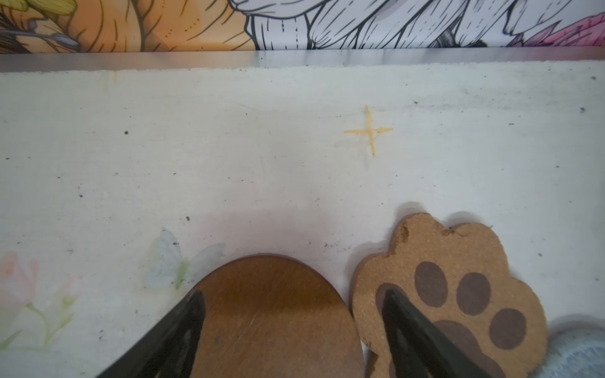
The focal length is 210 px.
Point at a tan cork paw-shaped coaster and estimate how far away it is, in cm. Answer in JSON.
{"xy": [446, 266], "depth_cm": 13.2}
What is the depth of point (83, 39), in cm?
16.1
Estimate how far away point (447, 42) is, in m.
0.186
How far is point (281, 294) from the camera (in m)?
0.118
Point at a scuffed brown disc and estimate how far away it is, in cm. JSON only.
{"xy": [280, 328], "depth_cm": 11.5}
